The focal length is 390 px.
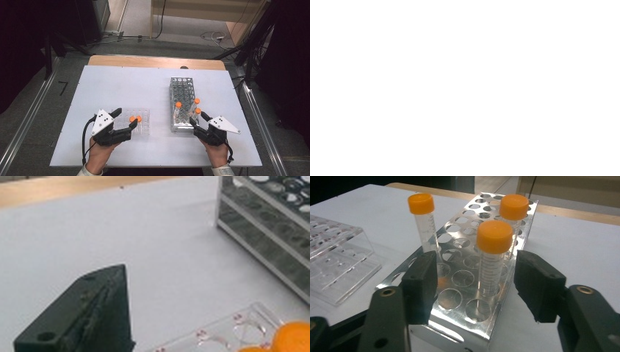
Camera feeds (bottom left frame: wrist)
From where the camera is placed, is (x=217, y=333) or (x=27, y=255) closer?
(x=217, y=333)

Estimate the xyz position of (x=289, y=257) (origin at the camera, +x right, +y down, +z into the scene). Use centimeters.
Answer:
(12.0, -0.6, 33.4)

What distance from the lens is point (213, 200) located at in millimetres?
474

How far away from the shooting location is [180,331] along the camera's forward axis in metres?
0.30

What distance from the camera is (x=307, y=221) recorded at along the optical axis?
29.5cm

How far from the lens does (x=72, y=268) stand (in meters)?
0.36

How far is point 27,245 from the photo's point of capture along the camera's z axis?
1.273 ft

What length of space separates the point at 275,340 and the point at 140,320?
0.19 meters

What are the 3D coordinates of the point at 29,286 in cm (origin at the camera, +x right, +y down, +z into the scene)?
(-10.1, 1.9, 34.1)

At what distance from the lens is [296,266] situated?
0.33 metres

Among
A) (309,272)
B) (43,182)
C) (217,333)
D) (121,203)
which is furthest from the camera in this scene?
(43,182)

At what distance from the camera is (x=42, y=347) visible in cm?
6.8

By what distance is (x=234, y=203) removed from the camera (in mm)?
381

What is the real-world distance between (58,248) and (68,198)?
0.318ft

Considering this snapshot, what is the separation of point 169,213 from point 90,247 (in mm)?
103

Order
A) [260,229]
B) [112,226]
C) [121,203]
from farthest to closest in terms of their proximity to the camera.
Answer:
[121,203]
[112,226]
[260,229]

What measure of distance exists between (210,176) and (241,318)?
0.35 m

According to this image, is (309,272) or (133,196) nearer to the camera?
(309,272)

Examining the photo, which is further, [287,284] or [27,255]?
[27,255]

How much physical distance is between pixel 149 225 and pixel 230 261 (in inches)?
3.89

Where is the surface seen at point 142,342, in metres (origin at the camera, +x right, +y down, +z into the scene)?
(-0.008, 0.058, 0.291)

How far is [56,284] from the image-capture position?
0.34m

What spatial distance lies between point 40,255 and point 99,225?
7.1cm
